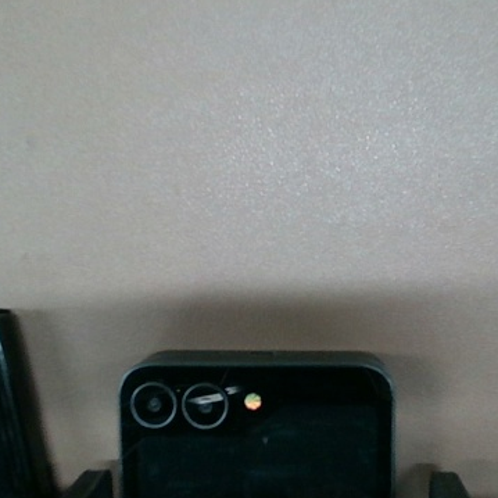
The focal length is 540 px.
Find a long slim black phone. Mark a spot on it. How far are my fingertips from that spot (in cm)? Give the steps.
Where the fingertips would meet: pixel (271, 483), depth ≈ 16.4 cm
Long slim black phone: pixel (260, 454), depth ≈ 13.5 cm
Ahead = object depth − fingertip depth = 13.5 − 16.4 = -2.9 cm
Right of the fingertips ≈ -0.1 cm
Down from the fingertips ≈ -1.9 cm
Straight-line distance = √(ahead² + right² + down²) = √((-2.9)² + (-0.1)² + (-1.9)²) = 3.5 cm
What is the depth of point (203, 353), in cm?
14.7
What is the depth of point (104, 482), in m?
0.144
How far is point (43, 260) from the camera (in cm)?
14.9
